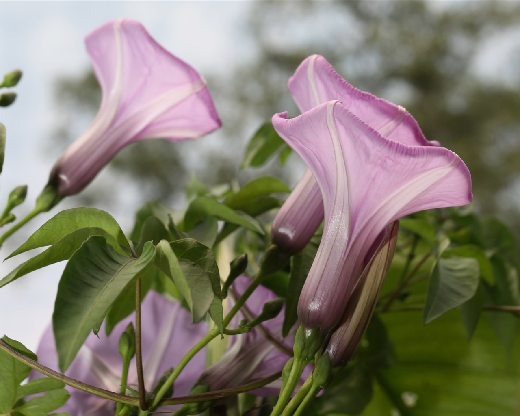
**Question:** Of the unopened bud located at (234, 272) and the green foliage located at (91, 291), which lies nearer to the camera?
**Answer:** green foliage

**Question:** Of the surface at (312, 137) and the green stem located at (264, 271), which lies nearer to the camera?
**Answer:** surface at (312, 137)

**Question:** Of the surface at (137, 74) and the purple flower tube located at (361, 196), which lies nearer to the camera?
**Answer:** purple flower tube located at (361, 196)

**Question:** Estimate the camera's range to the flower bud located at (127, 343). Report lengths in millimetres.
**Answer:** 231

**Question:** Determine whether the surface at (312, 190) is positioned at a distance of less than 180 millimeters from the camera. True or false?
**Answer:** false

